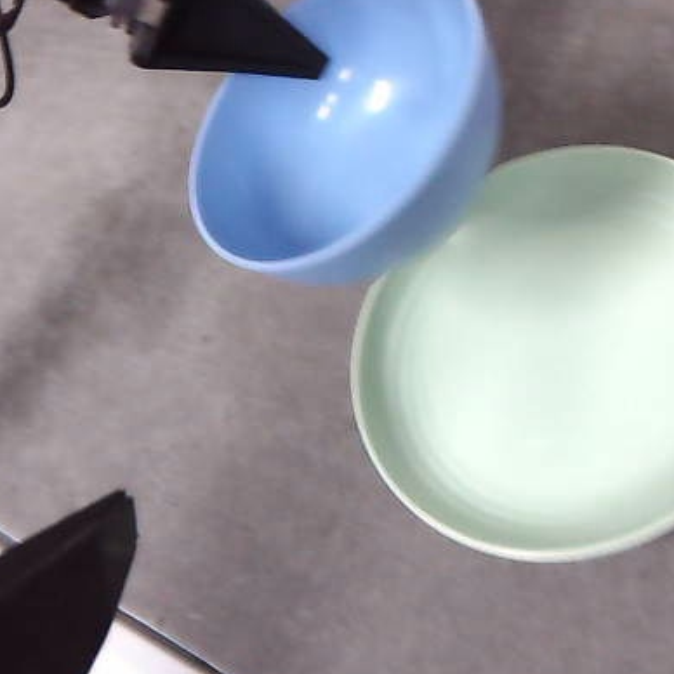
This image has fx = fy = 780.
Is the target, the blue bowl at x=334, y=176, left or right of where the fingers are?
Left
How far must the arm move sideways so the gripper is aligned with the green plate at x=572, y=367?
Right: 7.3cm
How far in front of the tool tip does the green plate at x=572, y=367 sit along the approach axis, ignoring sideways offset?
23.0cm
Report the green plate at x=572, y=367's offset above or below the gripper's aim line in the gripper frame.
Down: 7.8cm
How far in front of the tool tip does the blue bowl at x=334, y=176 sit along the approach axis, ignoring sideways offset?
27.1cm
